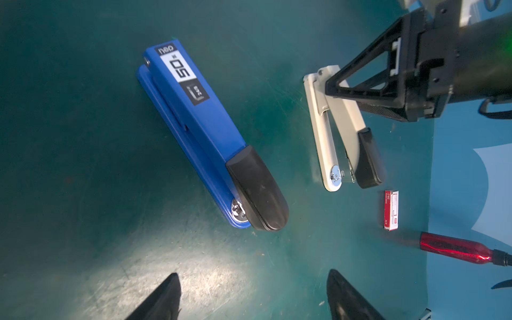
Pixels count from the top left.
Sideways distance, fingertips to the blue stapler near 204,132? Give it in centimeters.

2.9 cm to the left

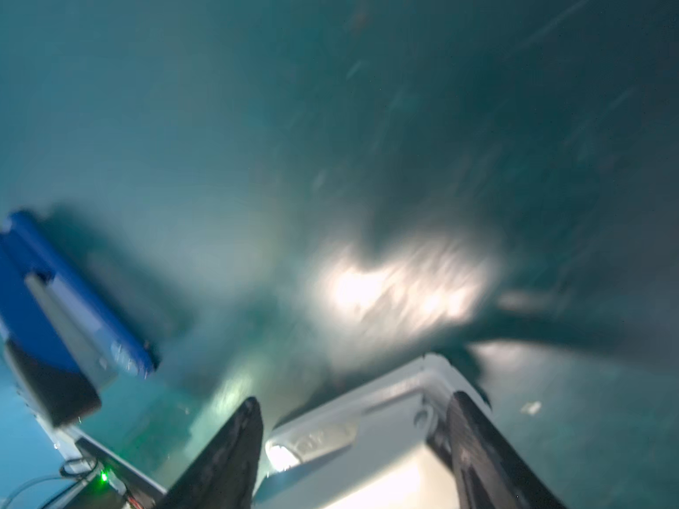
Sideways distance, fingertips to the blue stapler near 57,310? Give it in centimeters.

20.7 cm to the left

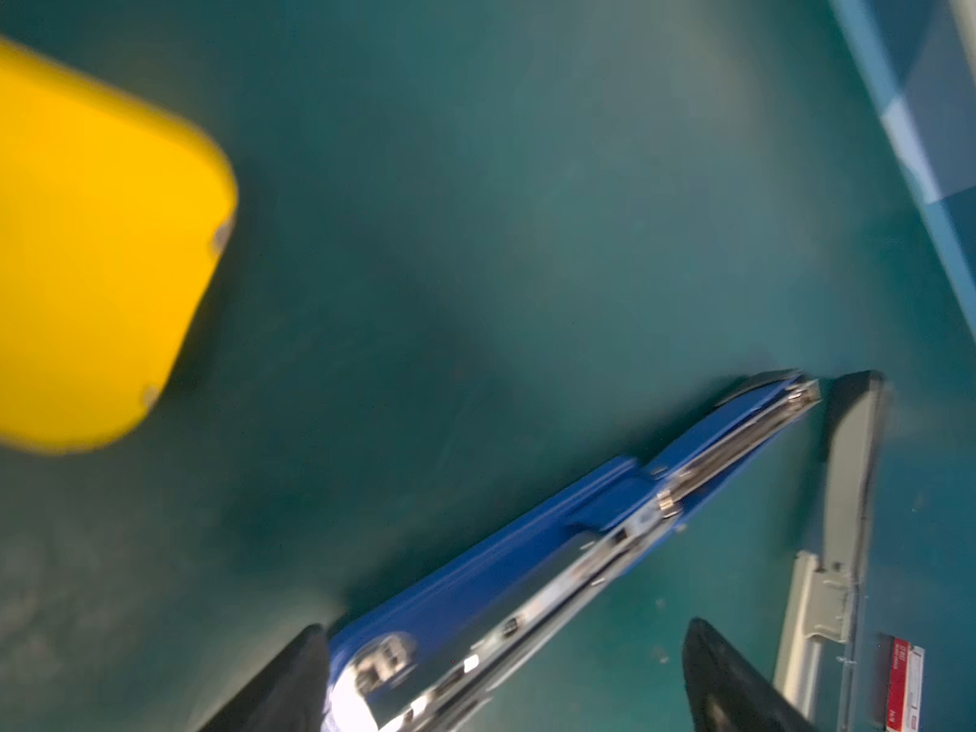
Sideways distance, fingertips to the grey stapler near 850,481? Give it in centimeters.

23.5 cm to the right

